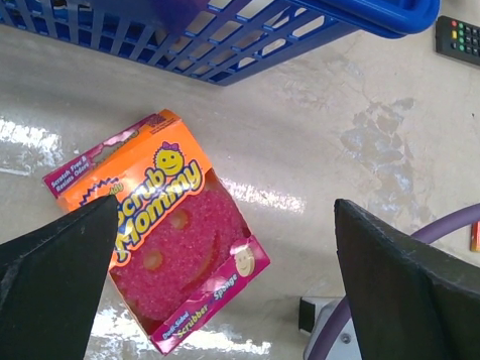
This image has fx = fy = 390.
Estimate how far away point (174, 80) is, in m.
0.344
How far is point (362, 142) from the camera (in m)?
0.411
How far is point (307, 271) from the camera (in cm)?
36.3
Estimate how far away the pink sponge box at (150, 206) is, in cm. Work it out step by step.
Actual size: about 15.4 cm
Edges: (106, 140), (219, 309)
Apparent size = sqrt((219 - 106)^2 + (309 - 140)^2) = 203 px
Depth = focal length * actual size / apparent size = 390 * 15.4 / 203 = 29.6 cm
